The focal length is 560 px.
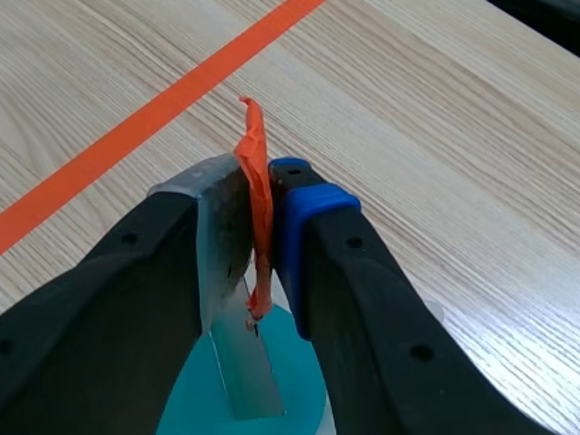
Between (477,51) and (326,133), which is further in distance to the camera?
(477,51)

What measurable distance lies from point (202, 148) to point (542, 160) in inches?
8.59

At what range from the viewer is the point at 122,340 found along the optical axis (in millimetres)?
82

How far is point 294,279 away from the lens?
11.1 cm

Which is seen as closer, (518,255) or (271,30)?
(518,255)

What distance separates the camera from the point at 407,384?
6.3 cm

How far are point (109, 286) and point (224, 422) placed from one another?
0.629ft

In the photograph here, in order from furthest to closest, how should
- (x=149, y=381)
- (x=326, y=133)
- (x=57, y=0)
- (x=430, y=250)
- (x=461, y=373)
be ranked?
(x=57, y=0) → (x=326, y=133) → (x=430, y=250) → (x=149, y=381) → (x=461, y=373)

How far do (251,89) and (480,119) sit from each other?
0.503ft

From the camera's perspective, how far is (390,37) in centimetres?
38.8

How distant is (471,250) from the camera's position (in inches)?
12.65

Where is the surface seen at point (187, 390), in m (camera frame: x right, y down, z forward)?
(-0.045, 0.077, 0.257)

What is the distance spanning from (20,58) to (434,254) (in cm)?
28.6

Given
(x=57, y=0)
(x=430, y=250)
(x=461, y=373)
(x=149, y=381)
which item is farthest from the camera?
(x=57, y=0)

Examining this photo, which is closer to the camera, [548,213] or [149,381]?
[149,381]

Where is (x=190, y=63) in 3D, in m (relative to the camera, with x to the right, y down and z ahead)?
(-0.066, -0.102, 0.363)

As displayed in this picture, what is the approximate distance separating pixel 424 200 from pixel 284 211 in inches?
9.37

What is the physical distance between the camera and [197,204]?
3.96 inches

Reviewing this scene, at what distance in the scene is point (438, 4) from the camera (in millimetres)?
407

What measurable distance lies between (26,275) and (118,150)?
0.085 m

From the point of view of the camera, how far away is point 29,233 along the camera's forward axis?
0.304 metres

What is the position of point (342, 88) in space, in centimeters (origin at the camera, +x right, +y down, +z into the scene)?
(3.5, -8.6, 36.4)

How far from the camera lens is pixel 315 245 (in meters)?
0.097
